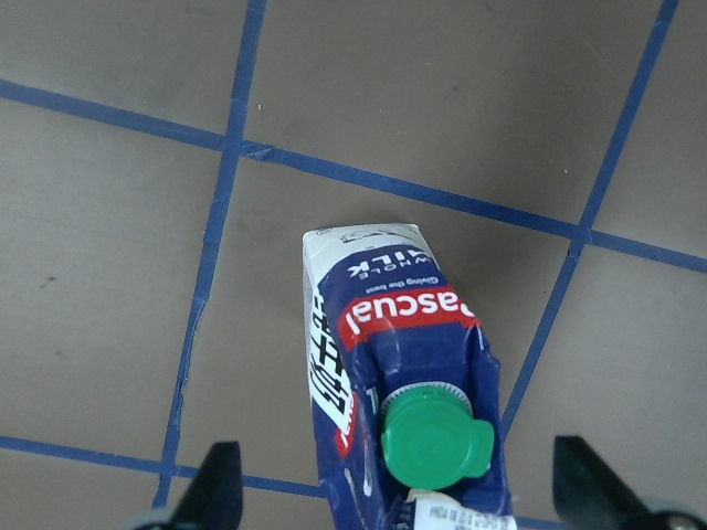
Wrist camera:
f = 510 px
**Question:** Give me the range from the camera to the green cap located at (x=435, y=444). [inches] No need to be exact. Digits only.
**Answer:** 6

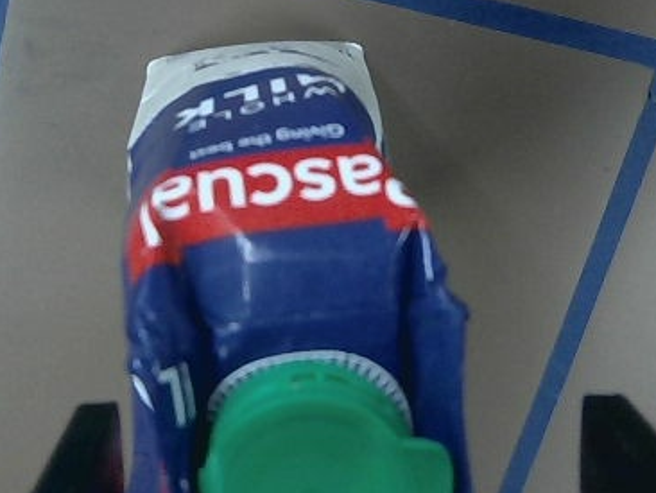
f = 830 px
**Question:** Give me the range from the camera to the green cap located at (x=319, y=468). [inches] No need to be exact. Digits only.
**Answer:** 4

